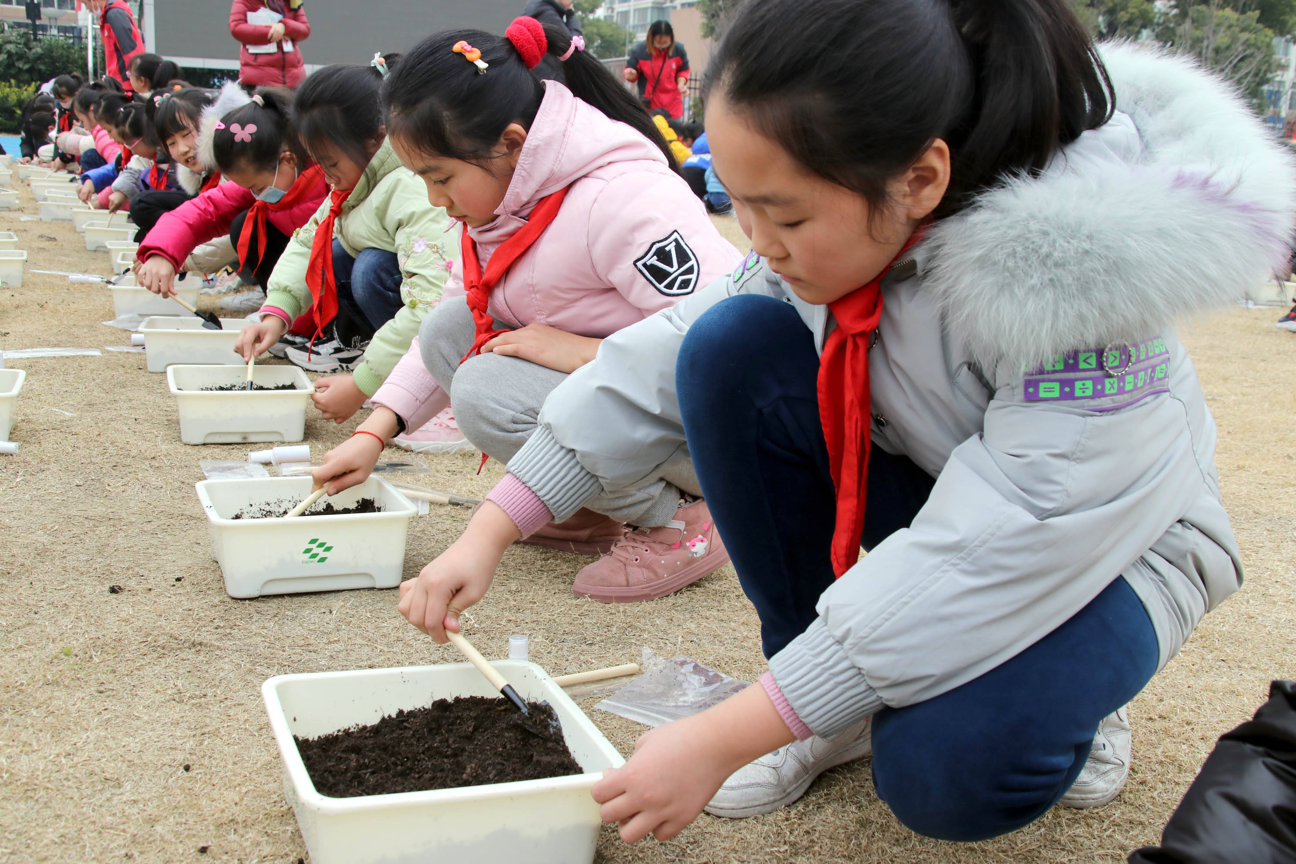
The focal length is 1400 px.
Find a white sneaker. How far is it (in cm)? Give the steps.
Position in the image: (788, 772)
Opposite edges: (707, 811), (871, 731)
Size in the image = √((871 - 707)² + (811 - 731)²) = 182 px
Physical size ≈ 16.1 cm
Depth = focal length · physical size / size in the image = 1400 · 16.1 / 182 = 123.8 cm
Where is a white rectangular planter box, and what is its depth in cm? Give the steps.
Position in the image: (303, 535)
Opposite edges: (207, 520), (402, 548)
Size in the image = √((402 - 207)² + (548 - 520)²) = 197 px
Physical size ≈ 22.1 cm
Depth = focal length · physical size / size in the image = 1400 · 22.1 / 197 = 157.1 cm
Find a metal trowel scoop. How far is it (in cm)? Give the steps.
Position in the image: (510, 692)
Opposite edges: (446, 631), (561, 742)
Size in the image = √((561 - 446)² + (742 - 631)²) = 160 px
Physical size ≈ 13.8 cm
Depth = focal length · physical size / size in the image = 1400 · 13.8 / 160 = 120.8 cm
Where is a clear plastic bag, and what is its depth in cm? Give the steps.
Position in the image: (670, 690)
Opposite edges: (595, 706), (748, 682)
Size in the image = √((748 - 595)² + (706 - 682)²) = 155 px
Physical size ≈ 15.2 cm
Depth = focal length · physical size / size in the image = 1400 · 15.2 / 155 = 137.3 cm
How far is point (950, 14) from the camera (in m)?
1.045
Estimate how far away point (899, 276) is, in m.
1.110
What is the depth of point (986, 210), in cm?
103.1
